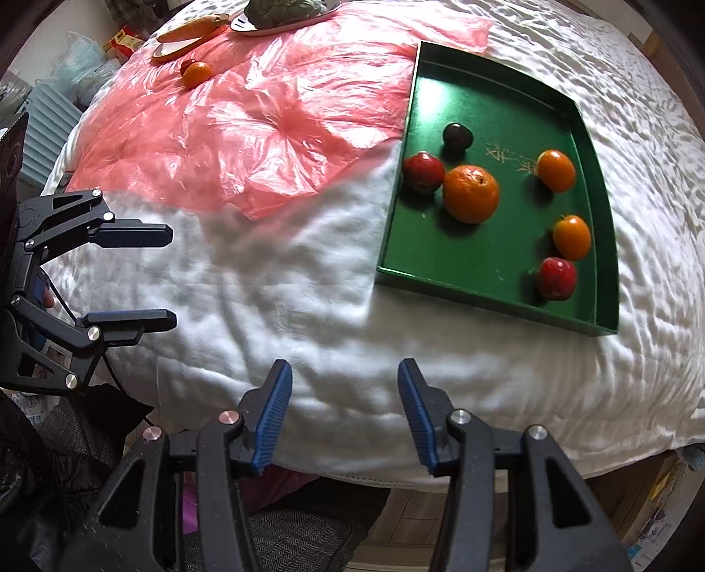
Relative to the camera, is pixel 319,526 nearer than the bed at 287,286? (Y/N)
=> N.
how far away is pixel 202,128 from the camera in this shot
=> 21 centimetres.
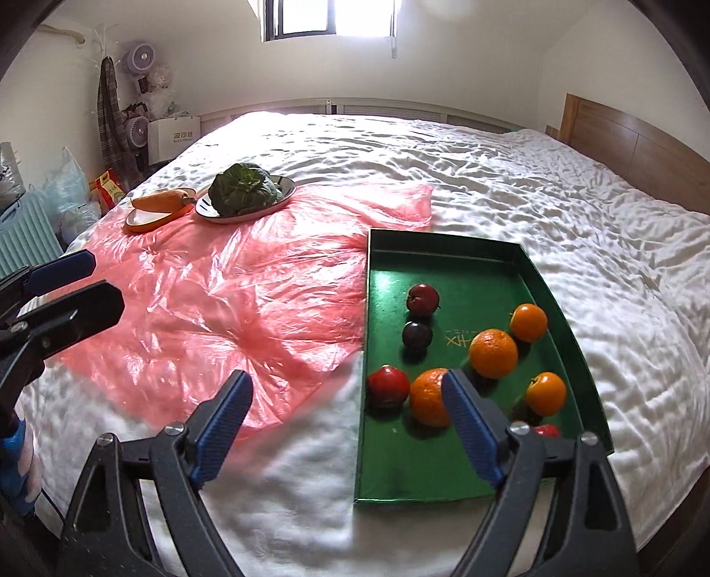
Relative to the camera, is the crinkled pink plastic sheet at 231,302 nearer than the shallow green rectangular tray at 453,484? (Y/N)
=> N.
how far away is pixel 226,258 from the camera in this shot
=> 32 centimetres.
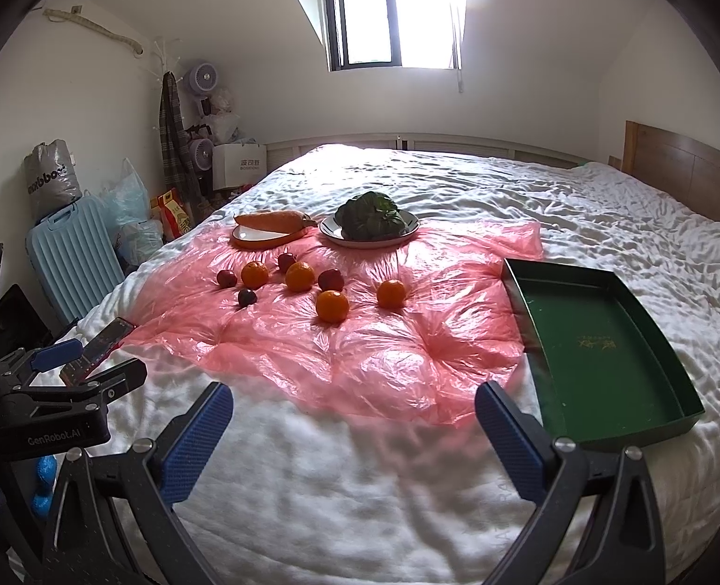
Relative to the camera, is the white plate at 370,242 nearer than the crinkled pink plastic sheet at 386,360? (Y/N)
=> N.
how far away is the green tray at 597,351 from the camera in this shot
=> 25 centimetres.
